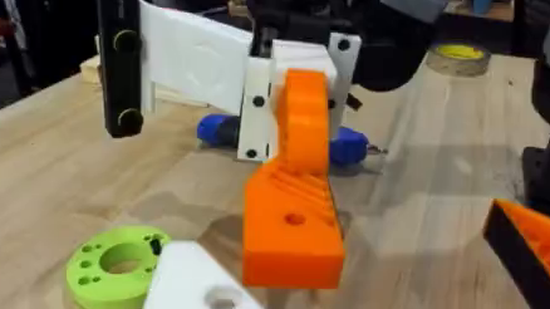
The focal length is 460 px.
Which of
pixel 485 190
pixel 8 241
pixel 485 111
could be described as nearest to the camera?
pixel 8 241

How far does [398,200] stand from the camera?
477mm

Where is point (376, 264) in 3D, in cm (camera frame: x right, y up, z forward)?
(8.9, -9.6, 39.5)

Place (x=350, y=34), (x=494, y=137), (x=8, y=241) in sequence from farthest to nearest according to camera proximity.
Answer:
(x=494, y=137)
(x=8, y=241)
(x=350, y=34)

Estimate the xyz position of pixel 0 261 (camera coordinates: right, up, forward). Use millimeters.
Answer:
(-239, -94, 397)

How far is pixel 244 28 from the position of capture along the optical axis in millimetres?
851

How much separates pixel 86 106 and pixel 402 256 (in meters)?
0.505

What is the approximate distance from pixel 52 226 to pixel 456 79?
0.649m

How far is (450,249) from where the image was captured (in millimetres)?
411

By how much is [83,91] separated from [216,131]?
0.299 metres

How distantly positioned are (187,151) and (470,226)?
331 millimetres

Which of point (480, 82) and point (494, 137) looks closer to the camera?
point (494, 137)

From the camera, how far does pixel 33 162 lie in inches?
21.27

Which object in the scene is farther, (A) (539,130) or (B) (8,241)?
(A) (539,130)

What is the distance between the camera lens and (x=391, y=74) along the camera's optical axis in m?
0.360

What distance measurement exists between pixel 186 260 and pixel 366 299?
251 mm

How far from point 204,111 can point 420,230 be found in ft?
1.185

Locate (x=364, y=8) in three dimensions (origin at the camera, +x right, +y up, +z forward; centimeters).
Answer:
(6.8, 11.0, 35.1)

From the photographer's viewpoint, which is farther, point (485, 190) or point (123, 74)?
point (485, 190)

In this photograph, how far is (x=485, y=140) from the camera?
59.4 centimetres

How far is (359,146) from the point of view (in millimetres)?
509

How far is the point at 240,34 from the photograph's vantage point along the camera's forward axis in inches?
12.44

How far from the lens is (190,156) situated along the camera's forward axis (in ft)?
1.822
